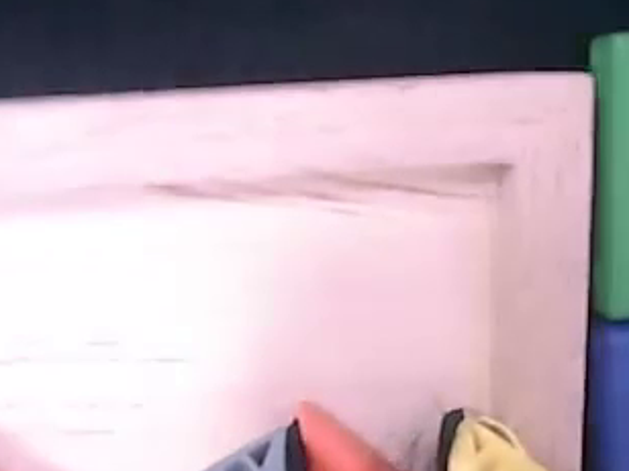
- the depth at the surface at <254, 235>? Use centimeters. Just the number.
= 11.6
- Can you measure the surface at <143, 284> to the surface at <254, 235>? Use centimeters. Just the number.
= 1.5
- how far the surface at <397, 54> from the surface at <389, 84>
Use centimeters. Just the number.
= 0.7
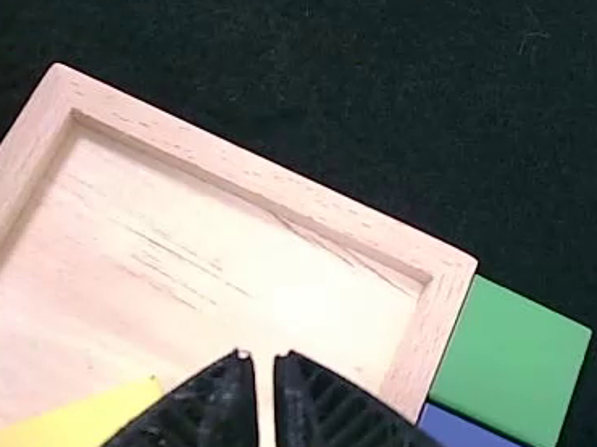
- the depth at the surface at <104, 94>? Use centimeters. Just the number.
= 19.5
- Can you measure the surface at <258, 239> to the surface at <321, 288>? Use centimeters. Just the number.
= 2.1
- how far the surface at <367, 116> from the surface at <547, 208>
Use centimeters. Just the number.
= 5.8
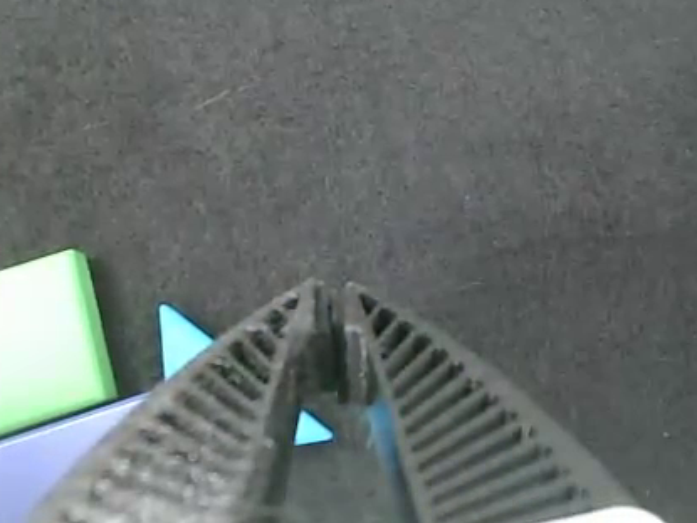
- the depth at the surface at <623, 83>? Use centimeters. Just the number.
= 18.3
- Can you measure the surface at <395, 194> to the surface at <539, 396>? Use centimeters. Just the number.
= 5.7
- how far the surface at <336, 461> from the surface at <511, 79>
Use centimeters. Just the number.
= 10.0
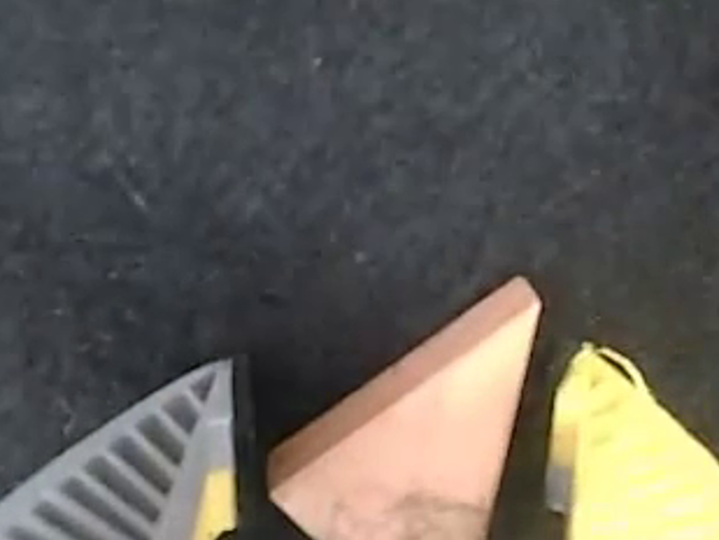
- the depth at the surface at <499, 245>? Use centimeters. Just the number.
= 11.0
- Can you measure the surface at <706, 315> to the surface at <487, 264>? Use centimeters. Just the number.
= 2.5
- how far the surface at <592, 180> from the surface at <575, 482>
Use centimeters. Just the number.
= 3.0
